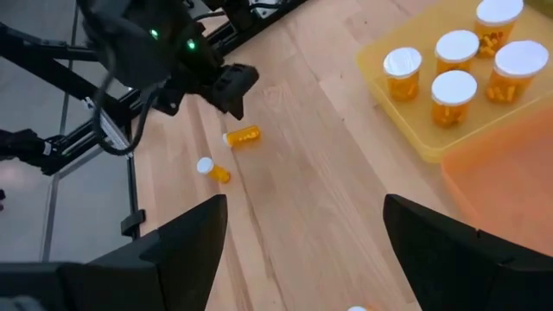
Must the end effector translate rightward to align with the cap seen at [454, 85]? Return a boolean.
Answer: true
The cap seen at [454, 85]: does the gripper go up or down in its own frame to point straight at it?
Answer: up
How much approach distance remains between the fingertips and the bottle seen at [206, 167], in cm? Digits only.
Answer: 30.4
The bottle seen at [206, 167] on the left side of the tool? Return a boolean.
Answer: true
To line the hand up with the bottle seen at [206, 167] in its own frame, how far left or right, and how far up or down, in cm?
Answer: left: 12.2 / down: 11.1
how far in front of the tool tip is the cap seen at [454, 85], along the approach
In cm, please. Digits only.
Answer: 23.0
